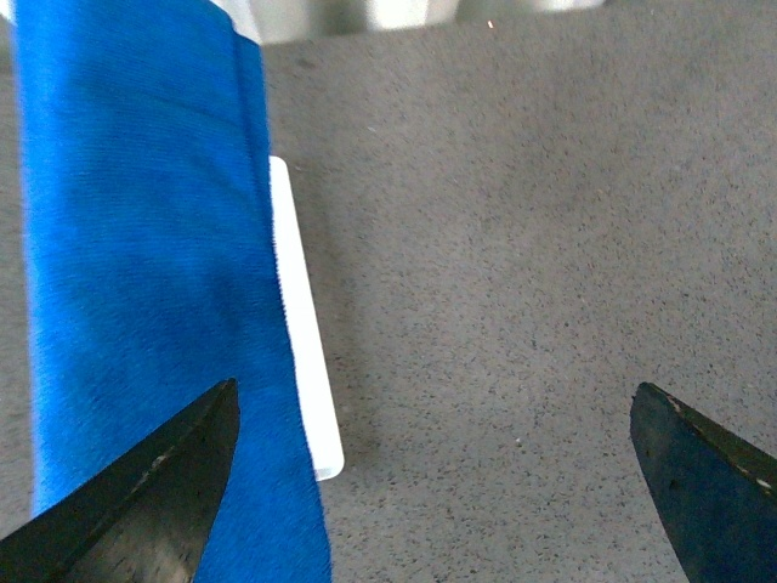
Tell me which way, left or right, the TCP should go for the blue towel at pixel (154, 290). Left.
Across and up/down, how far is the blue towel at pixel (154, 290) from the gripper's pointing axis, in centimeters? It's 10.3 centimeters to the left and 2.5 centimeters down.
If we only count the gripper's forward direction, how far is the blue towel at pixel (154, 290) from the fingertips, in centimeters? About 9.3 centimeters along the axis.
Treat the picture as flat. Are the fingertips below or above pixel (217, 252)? The fingertips appear below pixel (217, 252) in the picture.
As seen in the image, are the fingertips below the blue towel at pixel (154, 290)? Yes.
